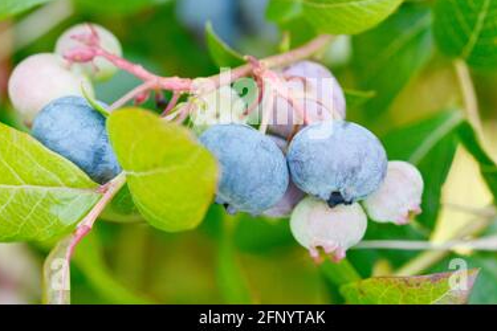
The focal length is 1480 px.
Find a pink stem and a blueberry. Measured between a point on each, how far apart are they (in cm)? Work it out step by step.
Pink stem: pixel (190, 84), depth ≈ 22.4 cm
Blueberry: pixel (337, 162), depth ≈ 21.6 cm
Difference across the image ≈ 2.5 cm
Depth difference = 22.4 - 21.6 = 0.8 cm
Total distance = √(difference across the image² + depth difference²) = √(2.5² + 0.8²) = 2.6 cm
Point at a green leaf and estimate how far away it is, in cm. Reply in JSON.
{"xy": [410, 290], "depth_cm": 23.3}
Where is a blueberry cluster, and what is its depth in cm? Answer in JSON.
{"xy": [244, 152], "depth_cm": 21.3}
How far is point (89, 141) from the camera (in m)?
0.23
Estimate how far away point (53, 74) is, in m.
0.24
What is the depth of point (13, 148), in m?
0.23
